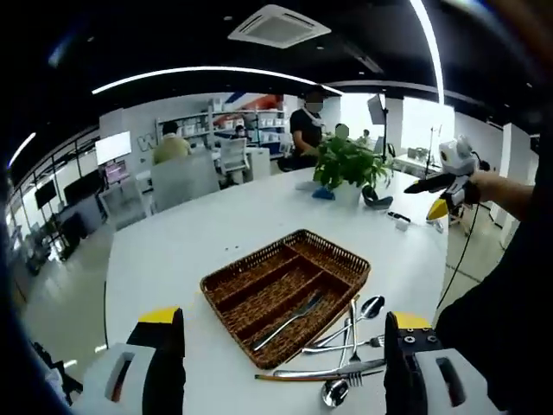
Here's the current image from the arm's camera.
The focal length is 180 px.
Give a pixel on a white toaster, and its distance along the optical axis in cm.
I can't spot any white toaster.
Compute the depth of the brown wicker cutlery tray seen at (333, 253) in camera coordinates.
49.9 cm
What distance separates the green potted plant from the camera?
70.3 cm
